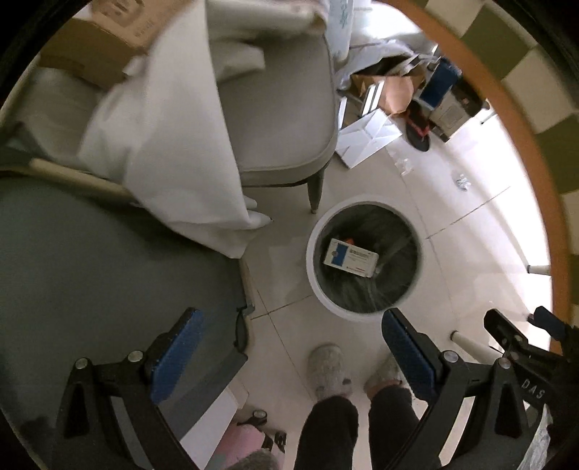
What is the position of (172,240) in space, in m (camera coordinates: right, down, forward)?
(-0.214, -0.008, 0.364)

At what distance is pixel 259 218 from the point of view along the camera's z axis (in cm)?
42.9

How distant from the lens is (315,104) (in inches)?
10.16

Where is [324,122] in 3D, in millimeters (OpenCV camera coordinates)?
(43, -159, 257)

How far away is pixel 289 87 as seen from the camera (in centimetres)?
26.1

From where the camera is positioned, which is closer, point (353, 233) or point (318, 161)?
point (318, 161)

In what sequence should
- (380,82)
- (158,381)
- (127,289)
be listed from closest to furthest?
(158,381) < (127,289) < (380,82)

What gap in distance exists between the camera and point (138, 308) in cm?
24.8

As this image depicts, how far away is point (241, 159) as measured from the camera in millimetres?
261

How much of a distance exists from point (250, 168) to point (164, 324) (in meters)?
0.268

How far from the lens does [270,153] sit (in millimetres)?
260

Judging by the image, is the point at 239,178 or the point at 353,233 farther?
the point at 353,233

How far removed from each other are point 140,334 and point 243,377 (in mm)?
545

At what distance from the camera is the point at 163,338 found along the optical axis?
75 millimetres

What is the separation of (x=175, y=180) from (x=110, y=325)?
0.197 metres

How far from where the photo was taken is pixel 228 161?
0.724 ft

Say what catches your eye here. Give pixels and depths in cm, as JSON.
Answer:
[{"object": "grey cushioned chair", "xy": [275, 119], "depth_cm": 26.1}, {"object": "round white trash bin", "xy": [364, 313], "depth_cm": 39.4}]

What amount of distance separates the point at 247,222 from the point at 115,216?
198 millimetres
